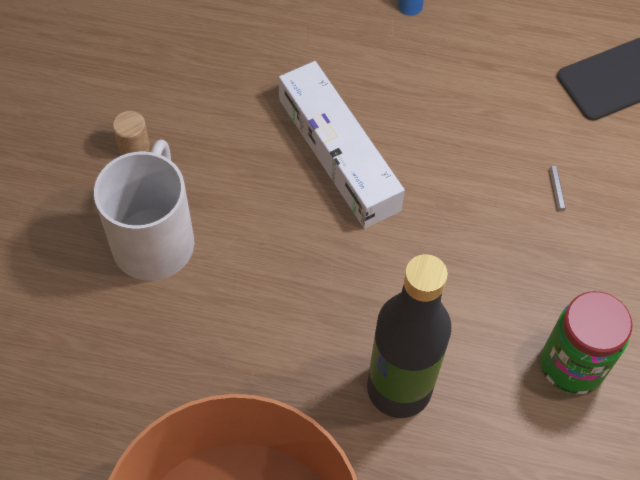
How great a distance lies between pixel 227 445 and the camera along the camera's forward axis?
0.934 meters

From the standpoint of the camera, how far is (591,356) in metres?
0.894

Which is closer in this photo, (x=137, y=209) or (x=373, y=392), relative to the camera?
(x=373, y=392)

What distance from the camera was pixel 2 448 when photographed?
934 millimetres

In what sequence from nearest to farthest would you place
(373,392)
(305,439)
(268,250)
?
(305,439)
(373,392)
(268,250)

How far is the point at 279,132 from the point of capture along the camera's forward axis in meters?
1.101

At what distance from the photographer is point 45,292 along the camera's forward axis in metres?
1.008

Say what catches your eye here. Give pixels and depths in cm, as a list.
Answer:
- cylinder [130,132]: 104.7 cm
- box [341,144]: 104.5 cm

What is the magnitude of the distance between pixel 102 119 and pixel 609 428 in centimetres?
59.0

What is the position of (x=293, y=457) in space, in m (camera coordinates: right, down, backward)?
(-0.023, 0.191, -0.931)

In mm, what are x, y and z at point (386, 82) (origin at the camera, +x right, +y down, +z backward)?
(71, -169, -1135)

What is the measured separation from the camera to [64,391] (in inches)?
37.83

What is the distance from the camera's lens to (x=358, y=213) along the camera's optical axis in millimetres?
1042

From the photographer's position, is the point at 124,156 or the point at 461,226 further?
the point at 461,226

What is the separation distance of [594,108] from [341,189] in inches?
11.28

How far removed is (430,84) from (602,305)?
1.135 ft

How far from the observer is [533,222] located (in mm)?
1055

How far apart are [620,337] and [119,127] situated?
0.517 metres
